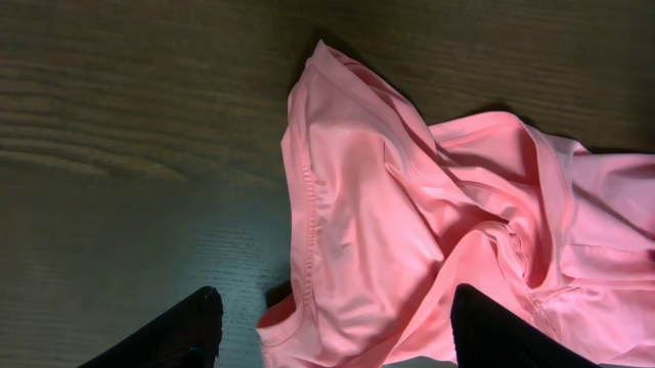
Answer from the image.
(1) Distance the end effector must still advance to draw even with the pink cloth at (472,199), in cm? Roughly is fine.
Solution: 16
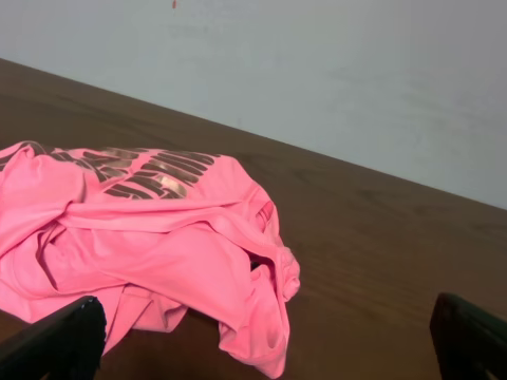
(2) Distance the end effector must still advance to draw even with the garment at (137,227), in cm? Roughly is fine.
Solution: 18
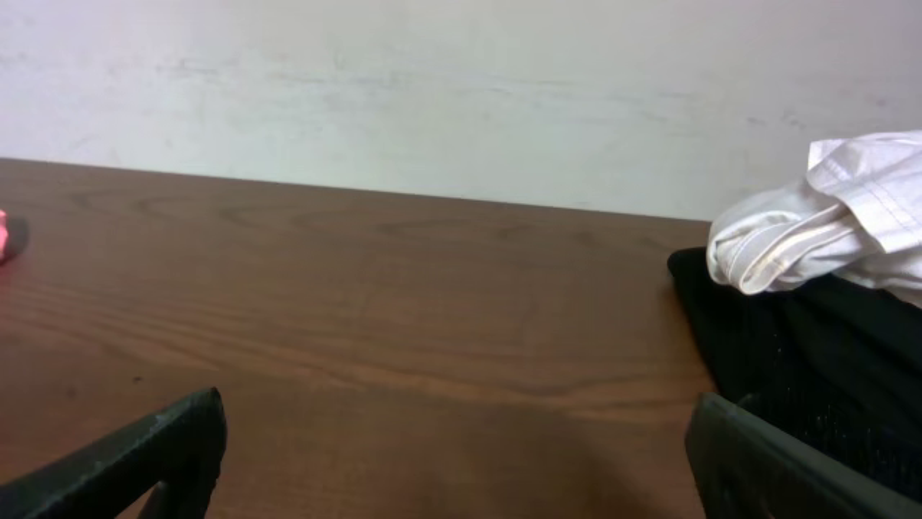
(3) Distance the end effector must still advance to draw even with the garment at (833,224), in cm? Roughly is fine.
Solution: 19
